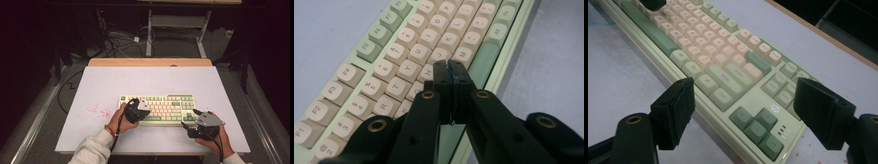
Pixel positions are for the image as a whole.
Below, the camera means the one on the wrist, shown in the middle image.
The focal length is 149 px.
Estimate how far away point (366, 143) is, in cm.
5.3
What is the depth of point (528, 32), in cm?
16.5
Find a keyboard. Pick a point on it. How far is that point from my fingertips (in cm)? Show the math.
Where the fingertips would meet: at (445, 75), depth ~ 10.8 cm
Keyboard: at (397, 51), depth ~ 13.5 cm
Ahead = object depth - fingertip depth = 13.5 - 10.8 = 2.7 cm
Right of the fingertips ~ -4.3 cm
Down from the fingertips ~ -2.3 cm
Total distance = sqrt(ahead**2 + right**2 + down**2) = sqrt(2.7**2 + (-4.3)**2 + (-2.3)**2) = 5.6 cm
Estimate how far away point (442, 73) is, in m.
0.093
